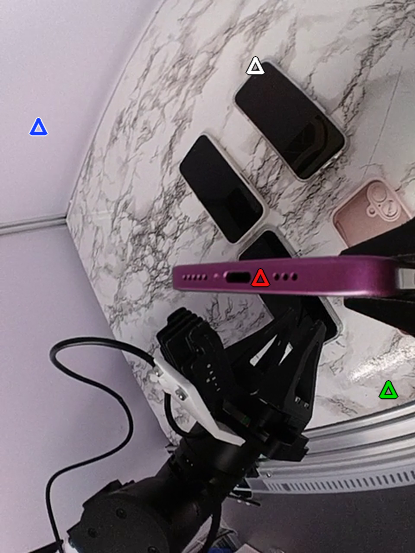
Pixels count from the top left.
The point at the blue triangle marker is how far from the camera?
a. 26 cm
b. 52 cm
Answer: b
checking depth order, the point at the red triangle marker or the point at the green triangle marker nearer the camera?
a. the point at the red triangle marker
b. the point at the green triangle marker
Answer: a
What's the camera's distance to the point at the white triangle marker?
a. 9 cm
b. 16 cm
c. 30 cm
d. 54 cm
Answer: c
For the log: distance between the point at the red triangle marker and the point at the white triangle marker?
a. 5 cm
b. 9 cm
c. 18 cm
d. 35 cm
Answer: d
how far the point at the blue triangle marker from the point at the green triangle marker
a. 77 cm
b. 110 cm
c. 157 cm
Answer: a
